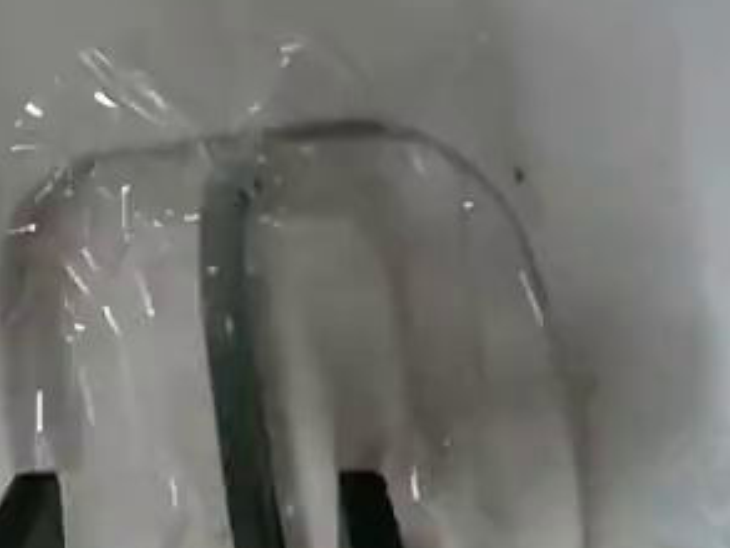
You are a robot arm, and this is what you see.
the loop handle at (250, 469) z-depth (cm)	18.1
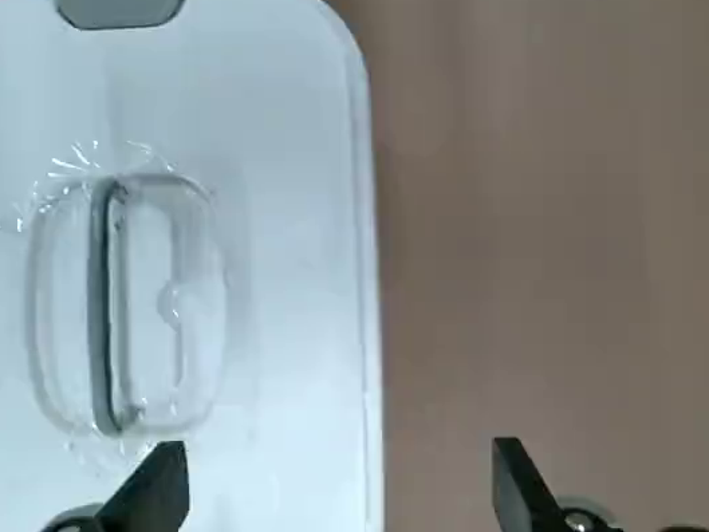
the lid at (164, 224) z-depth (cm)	26.1
